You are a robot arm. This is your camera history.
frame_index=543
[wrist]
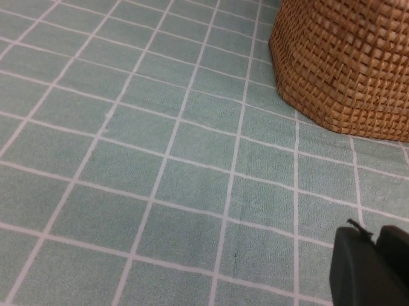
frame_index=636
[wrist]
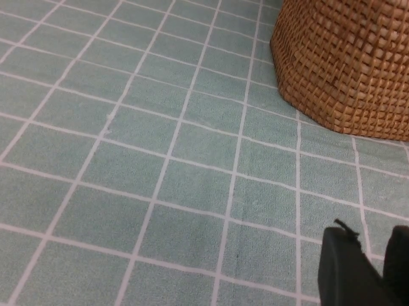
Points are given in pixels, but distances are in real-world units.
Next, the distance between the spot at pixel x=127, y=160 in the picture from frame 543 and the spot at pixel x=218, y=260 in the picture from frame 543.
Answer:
89 millimeters.
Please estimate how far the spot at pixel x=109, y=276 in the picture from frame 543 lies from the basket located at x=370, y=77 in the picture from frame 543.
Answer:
227 millimeters.
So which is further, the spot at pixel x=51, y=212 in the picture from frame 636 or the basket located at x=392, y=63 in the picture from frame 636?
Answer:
The basket located at x=392, y=63 in the picture from frame 636.
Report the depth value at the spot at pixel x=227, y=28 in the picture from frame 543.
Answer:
412 millimeters.
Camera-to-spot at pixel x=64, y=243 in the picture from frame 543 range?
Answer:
205 millimeters.
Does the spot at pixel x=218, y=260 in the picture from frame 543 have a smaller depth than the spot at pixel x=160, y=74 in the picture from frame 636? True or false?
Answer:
True.
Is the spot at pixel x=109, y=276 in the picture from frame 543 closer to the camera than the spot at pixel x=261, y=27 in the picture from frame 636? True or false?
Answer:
True.
